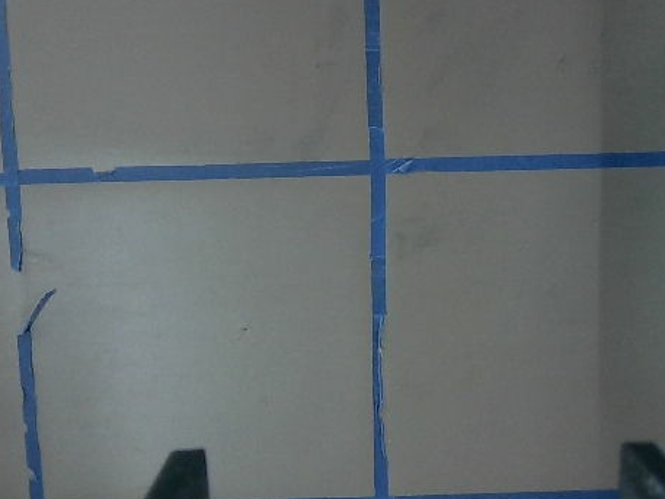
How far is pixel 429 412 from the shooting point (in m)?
0.48

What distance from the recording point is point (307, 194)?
45.5cm

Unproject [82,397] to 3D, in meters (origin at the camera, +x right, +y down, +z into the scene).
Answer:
(-0.175, 0.104, 0.486)

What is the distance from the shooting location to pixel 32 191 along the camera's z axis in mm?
461

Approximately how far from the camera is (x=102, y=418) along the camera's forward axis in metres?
0.49

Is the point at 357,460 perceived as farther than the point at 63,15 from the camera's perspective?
Yes

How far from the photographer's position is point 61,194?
46.1 centimetres

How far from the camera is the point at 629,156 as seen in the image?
442 millimetres

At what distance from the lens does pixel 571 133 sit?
44.1cm

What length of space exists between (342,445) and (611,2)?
13.94 inches

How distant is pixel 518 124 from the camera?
1.447 feet

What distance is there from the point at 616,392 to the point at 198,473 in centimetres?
40.6

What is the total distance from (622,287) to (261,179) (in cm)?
25.9

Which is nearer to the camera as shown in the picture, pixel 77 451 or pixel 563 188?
pixel 563 188

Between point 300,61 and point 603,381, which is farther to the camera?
point 603,381

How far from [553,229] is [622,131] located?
79mm

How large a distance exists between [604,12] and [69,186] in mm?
375

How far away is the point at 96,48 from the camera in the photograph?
44.3cm

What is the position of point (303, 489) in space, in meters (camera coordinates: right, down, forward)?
(-0.020, 0.171, 0.493)

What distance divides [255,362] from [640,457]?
36.3 cm

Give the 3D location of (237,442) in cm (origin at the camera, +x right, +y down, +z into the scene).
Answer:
(-6.7, 13.7, 48.8)
